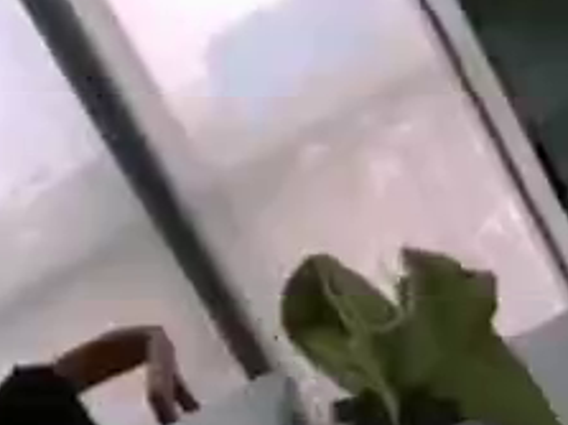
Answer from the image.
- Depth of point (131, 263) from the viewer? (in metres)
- 1.93 m
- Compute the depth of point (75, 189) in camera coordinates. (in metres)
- 1.91 m
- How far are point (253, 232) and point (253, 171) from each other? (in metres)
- 0.14 m
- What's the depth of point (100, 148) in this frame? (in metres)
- 1.88 m
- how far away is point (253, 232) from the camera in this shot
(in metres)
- 1.86 m
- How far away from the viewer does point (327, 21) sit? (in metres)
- 1.72 m
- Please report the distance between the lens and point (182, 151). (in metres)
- 1.84 m
